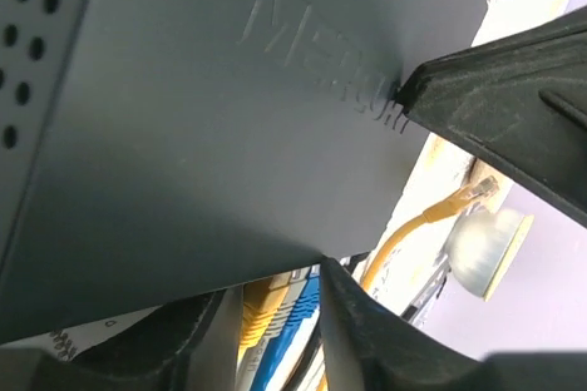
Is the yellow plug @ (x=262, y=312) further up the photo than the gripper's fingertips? No.
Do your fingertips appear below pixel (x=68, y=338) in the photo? No.
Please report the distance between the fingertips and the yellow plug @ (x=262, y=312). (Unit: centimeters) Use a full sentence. The yellow plug @ (x=262, y=312) lies roughly 1.5 cm from the fingertips.
